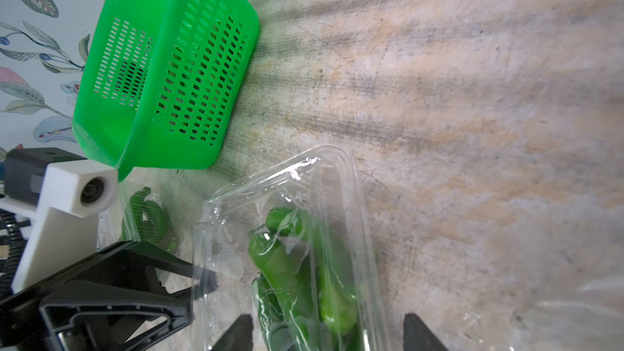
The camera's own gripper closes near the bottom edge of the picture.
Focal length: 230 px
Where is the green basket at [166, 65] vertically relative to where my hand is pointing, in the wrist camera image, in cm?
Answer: up 9
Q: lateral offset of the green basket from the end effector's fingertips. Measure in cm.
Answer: left 14
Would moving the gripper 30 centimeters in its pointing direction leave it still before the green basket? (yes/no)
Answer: No.
